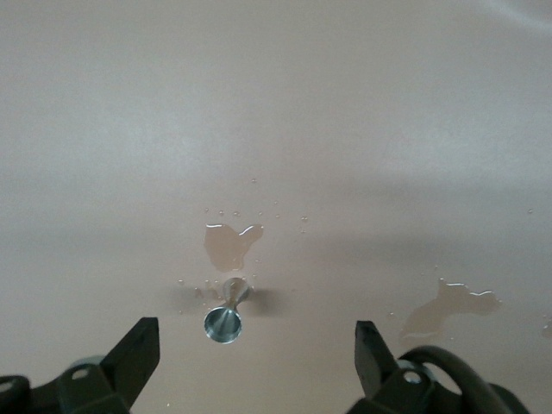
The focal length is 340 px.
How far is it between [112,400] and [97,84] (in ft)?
1.687

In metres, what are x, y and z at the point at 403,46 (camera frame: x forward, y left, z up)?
(0.475, -0.178, 0.236)

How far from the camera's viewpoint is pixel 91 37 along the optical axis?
476 mm

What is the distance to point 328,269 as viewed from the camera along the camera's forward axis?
0.523 meters

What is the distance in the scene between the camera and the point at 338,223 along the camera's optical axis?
0.512m

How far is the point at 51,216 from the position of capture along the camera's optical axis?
51.4 centimetres

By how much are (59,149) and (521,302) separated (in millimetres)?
757

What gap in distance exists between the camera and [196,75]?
0.483 meters

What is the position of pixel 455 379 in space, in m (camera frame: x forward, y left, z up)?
(0.325, -0.174, -0.165)

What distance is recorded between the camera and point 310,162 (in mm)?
500

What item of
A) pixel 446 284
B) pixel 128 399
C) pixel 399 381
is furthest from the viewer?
pixel 446 284

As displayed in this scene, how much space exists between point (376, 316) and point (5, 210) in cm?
60.4

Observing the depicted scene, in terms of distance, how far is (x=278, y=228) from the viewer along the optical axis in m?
0.514

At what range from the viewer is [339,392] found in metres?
0.553

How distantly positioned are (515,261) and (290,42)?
0.480 m

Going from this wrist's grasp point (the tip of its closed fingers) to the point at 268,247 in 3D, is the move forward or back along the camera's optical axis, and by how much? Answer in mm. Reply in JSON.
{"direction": "forward", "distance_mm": 354}

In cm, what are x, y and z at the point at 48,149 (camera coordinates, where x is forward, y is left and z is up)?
(49.9, 34.7, 9.2)

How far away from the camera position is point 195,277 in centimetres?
52.6

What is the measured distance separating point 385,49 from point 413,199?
22.2 cm

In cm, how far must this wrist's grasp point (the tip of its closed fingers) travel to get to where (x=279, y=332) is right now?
39.8

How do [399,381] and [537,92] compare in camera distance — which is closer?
[399,381]

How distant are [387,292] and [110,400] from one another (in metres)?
0.499

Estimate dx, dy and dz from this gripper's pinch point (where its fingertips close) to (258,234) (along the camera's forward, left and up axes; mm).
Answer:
(351, 21, 26)

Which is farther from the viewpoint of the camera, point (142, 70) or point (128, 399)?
point (142, 70)

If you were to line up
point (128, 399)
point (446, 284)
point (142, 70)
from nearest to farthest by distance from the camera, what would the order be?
point (128, 399) < point (142, 70) < point (446, 284)

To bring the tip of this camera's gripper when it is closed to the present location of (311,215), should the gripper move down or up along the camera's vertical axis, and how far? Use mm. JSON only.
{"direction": "up", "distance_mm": 56}
